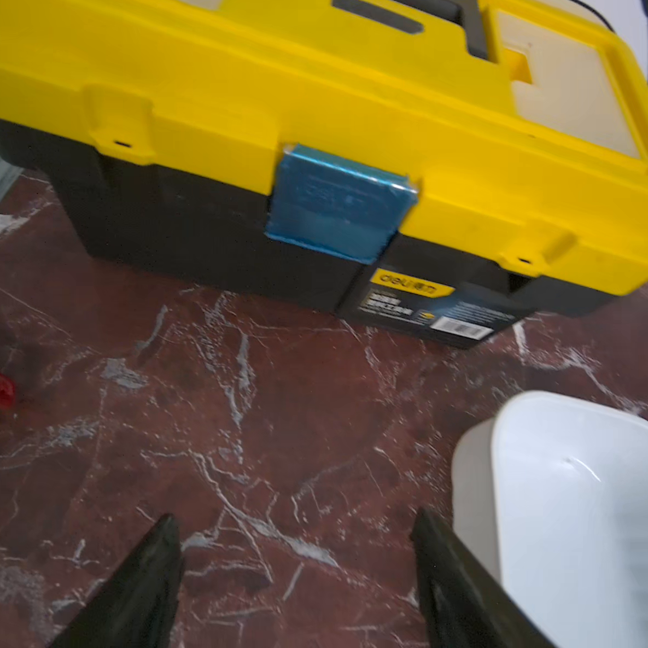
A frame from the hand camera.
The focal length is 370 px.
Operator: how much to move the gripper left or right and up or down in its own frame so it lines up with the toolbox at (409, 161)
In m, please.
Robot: It's 0.051 metres right and 0.073 metres up in the gripper's frame.
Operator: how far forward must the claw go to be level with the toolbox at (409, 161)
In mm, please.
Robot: Approx. 116 millimetres.
